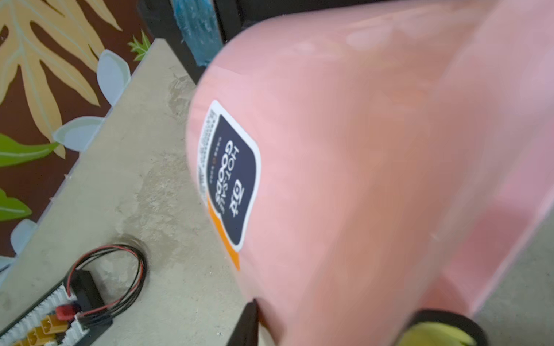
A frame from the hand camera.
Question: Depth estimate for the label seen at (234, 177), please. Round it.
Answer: 9 centimetres.

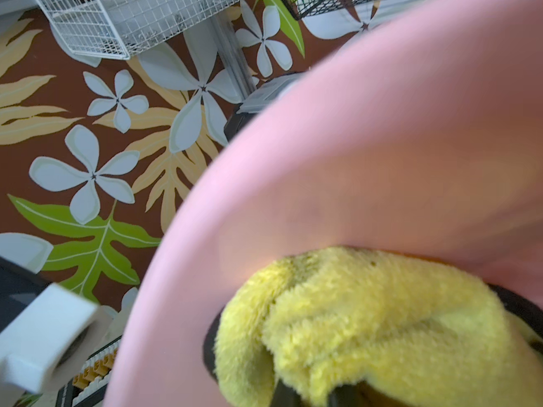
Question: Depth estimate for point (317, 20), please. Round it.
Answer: 50 centimetres.

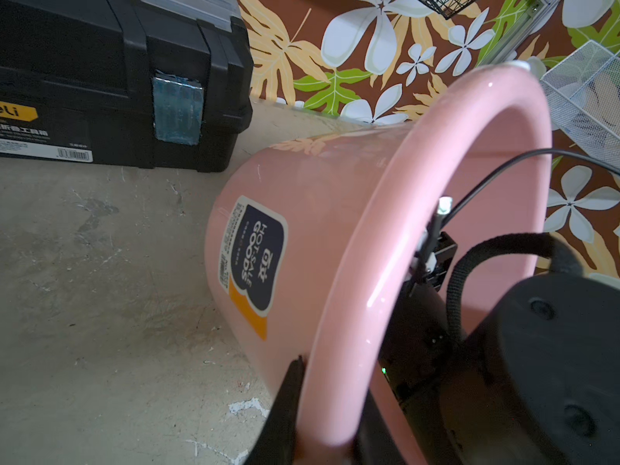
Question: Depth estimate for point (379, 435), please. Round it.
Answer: 6 centimetres.

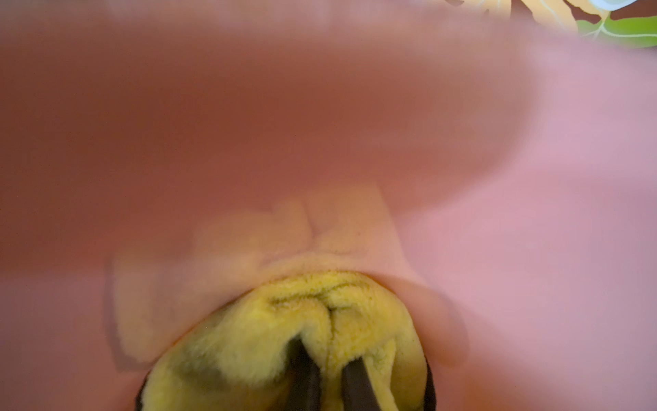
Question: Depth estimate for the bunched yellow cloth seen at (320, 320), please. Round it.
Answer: 8 centimetres.

